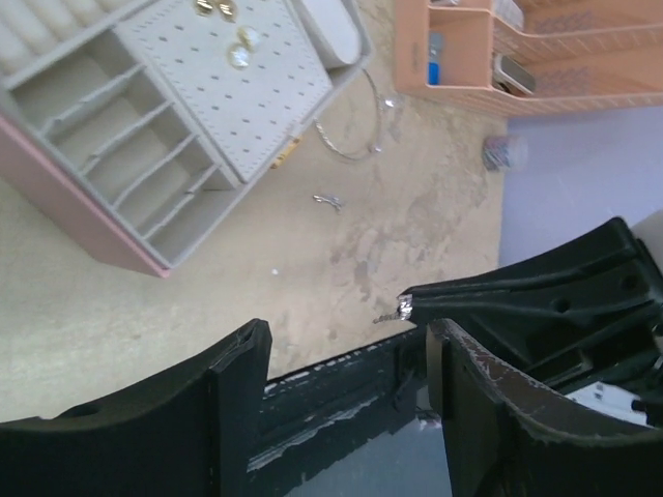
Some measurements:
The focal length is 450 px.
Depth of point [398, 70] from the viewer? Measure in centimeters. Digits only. 49.7
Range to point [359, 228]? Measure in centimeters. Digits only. 48.1
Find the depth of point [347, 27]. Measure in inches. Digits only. 12.3
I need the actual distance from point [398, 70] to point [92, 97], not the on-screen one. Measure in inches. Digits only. 14.5
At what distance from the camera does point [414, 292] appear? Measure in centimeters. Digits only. 23.5
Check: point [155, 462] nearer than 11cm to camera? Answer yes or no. yes
